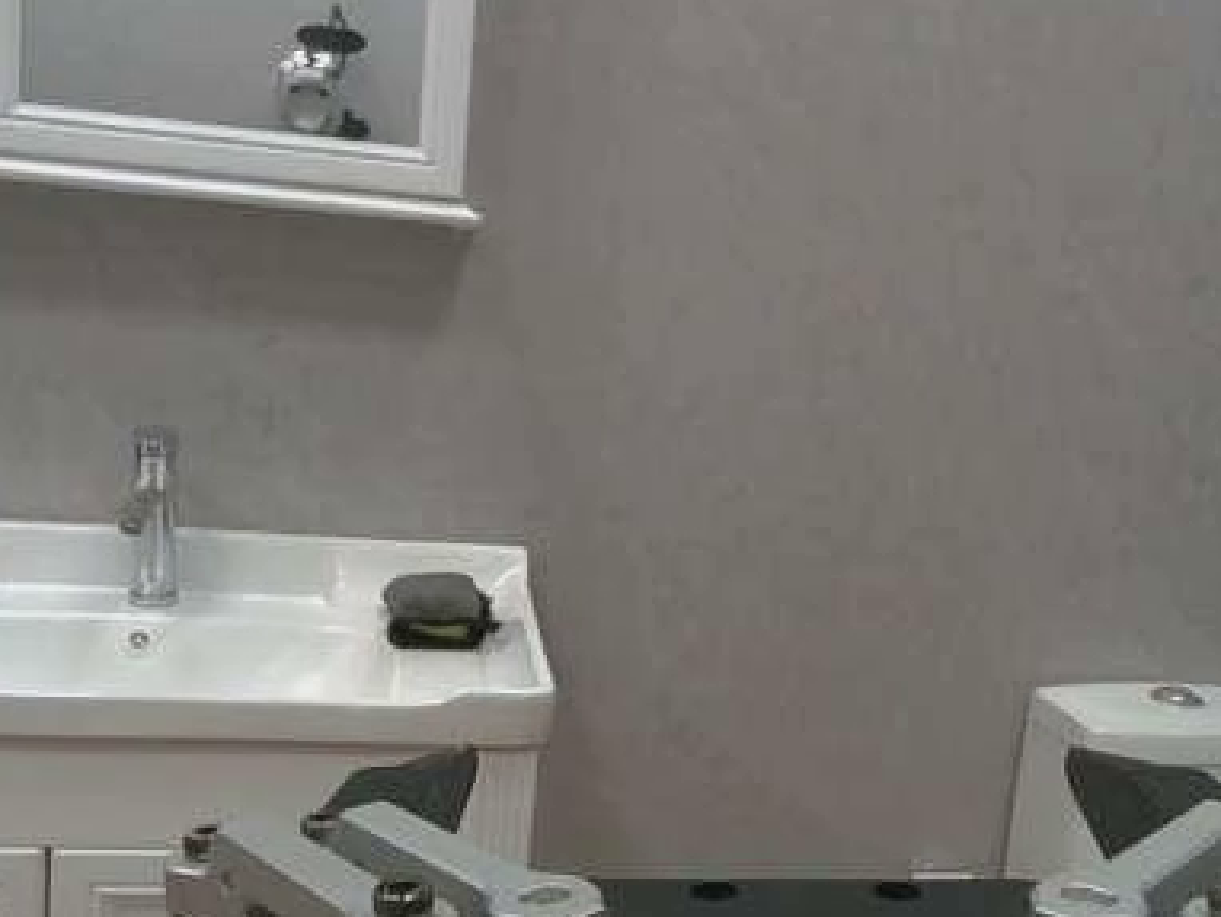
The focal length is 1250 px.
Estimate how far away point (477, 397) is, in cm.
142.7
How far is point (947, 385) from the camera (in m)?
1.550
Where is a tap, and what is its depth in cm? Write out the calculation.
Location: (148, 509)
Endpoints: (148, 426), (148, 605)
Apparent size = 605 − 426 = 179 px
Real size ≈ 19.2 cm
Depth = focal length × real size ÷ apparent size = 1250 × 19.2 ÷ 179 = 134.1 cm
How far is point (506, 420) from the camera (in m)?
1.438
